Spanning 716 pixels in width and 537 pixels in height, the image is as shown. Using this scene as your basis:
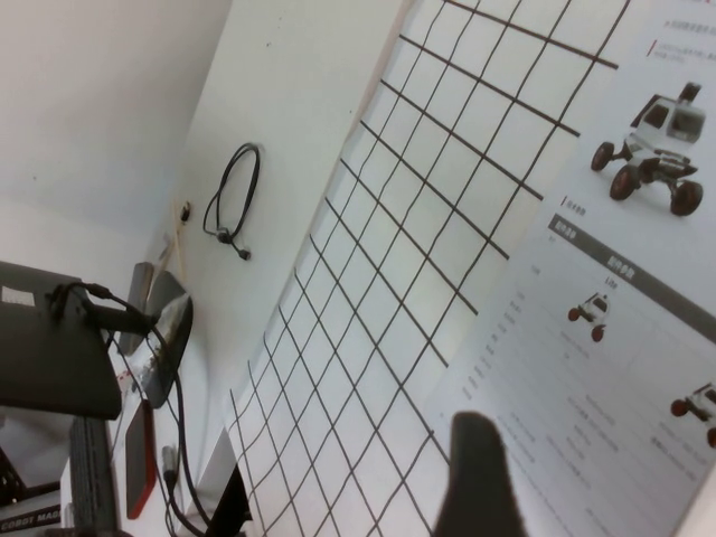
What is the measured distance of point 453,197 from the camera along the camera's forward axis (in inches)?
18.27

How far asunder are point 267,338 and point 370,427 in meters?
0.22

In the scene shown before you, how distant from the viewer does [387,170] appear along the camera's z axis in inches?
21.63

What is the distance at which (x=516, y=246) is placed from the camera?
39.9cm

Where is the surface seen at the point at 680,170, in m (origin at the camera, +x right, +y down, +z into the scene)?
(0.147, -0.051, 0.310)

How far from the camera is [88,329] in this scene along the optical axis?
804mm

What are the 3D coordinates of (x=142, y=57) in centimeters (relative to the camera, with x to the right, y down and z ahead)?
(-33.4, -35.3, 107.0)

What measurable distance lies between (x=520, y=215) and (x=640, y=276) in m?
0.10

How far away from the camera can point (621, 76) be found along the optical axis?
356mm

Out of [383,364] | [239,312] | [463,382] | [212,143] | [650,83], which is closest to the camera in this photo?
[650,83]

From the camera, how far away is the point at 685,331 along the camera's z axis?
292 millimetres

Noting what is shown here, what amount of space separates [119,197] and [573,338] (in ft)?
3.21

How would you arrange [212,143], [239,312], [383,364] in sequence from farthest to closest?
[212,143] > [239,312] > [383,364]

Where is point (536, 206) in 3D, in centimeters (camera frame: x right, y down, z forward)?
(10.4, -4.4, 39.1)

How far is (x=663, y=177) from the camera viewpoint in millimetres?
318

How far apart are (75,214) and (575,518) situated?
1.02 metres

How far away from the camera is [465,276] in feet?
1.42

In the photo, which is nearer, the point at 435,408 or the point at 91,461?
the point at 435,408

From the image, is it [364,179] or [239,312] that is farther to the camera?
[239,312]

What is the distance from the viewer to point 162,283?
101.6 centimetres

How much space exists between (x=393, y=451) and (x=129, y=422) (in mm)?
696

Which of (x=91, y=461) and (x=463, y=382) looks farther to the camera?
(x=91, y=461)

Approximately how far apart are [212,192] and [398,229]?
0.51 metres
